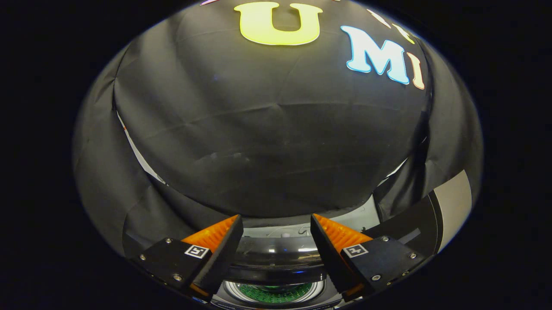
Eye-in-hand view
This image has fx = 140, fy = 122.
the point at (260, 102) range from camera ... 0.445 meters
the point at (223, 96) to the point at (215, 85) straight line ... 0.051 meters
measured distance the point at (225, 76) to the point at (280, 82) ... 0.186 meters
